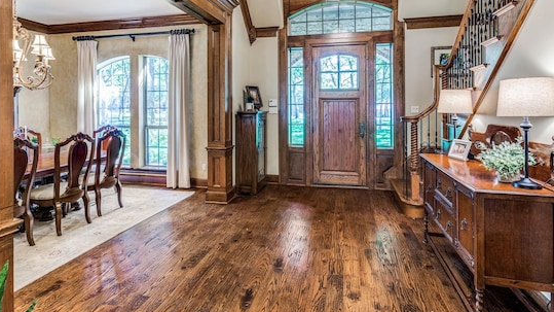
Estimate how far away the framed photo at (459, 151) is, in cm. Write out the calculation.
Edges: (462, 139), (456, 159)
Real span: about 19.0 cm
Span in the image = sqrt((462 - 456)^2 + (159 - 139)^2) = 21 px
Focal length: about 310 px
Depth = focal length * real span / span in the image = 310 * 19.0 / 21 = 280.5 cm
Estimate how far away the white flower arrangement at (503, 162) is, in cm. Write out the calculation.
Edges: (475, 158), (536, 158)
Real span: about 39.4 cm
Span in the image = 536 - 475 = 61 px
Depth = focal length * real span / span in the image = 310 * 39.4 / 61 = 200.2 cm
